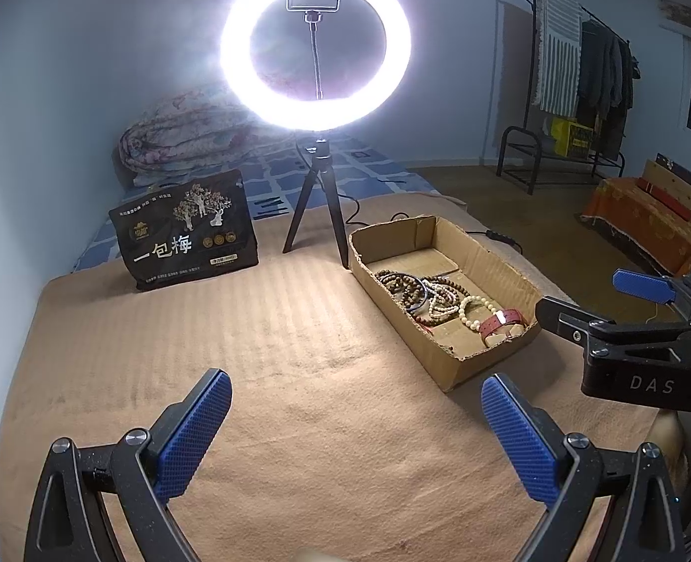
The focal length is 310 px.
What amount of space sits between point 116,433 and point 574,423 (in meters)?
0.530

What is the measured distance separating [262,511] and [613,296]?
4.358ft

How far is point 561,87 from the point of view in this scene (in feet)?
4.337

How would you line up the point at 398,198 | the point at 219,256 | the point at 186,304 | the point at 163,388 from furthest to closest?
1. the point at 398,198
2. the point at 219,256
3. the point at 186,304
4. the point at 163,388

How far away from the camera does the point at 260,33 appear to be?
0.301 meters

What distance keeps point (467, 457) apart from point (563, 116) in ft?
7.427

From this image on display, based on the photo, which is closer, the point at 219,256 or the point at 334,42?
the point at 334,42

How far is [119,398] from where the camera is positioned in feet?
0.944

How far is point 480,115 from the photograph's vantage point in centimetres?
179.1

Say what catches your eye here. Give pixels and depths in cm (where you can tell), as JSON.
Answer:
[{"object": "ring light", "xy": [315, 52]}, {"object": "tan blanket", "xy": [263, 351], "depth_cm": 35.8}, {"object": "cardboard box", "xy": [487, 271], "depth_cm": 41.3}, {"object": "black bag", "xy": [186, 231], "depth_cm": 45.0}, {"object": "small tripod", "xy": [335, 208], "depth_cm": 47.3}]

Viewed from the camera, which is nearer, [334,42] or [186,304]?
[334,42]

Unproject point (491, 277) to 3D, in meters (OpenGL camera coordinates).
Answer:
(0.210, 0.006, -0.408)

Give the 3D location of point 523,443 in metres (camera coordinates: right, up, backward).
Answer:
(0.053, -0.048, -0.071)

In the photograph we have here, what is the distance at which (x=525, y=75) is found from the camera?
1629 mm

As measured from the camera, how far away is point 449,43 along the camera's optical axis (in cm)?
142.1

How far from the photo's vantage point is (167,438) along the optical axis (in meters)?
0.066

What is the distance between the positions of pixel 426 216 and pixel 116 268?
2.015 feet

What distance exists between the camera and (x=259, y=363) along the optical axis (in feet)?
1.130
